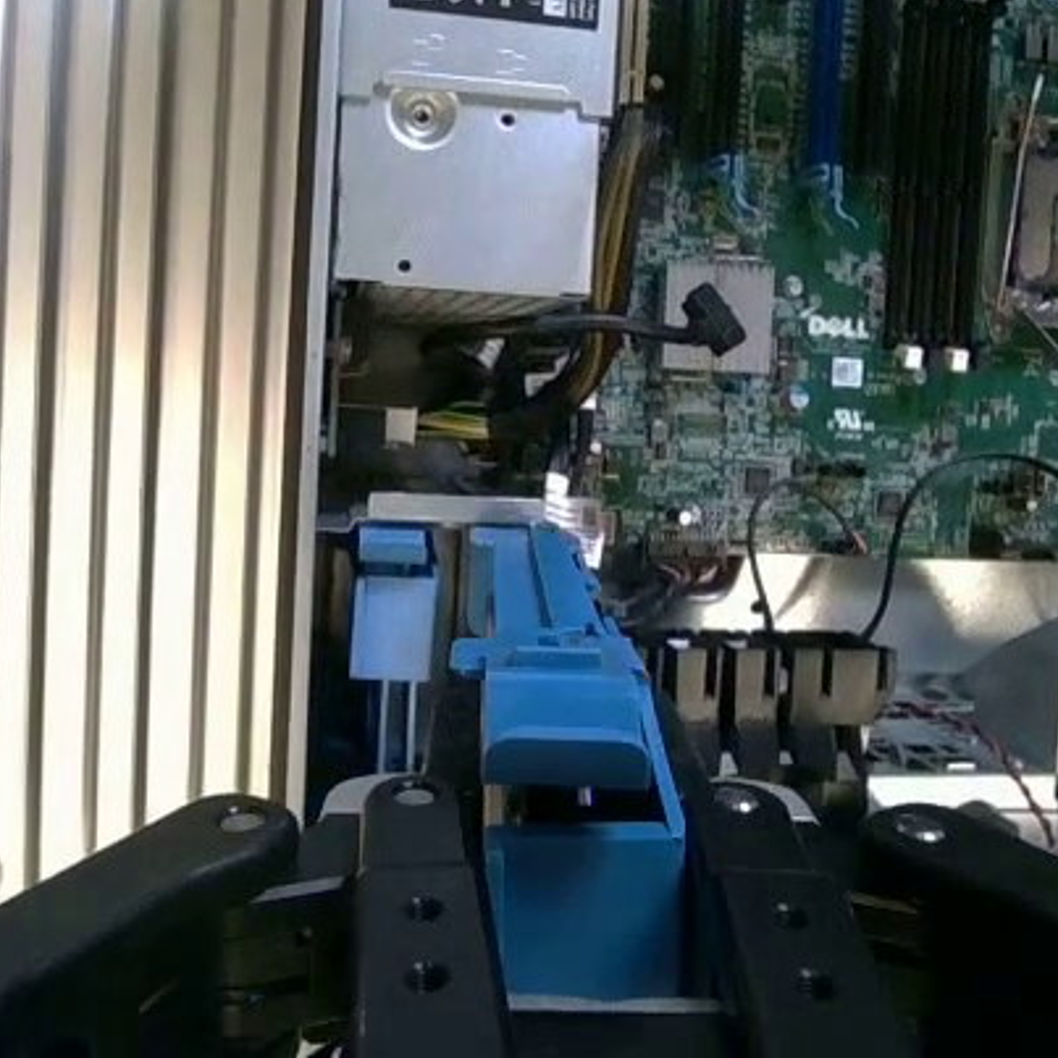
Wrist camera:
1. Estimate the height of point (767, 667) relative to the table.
around 0.091 m
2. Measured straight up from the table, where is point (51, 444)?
around 0.000 m
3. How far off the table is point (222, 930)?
around 0.323 m
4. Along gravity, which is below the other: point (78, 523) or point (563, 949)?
point (78, 523)
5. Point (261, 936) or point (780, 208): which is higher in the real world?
point (261, 936)
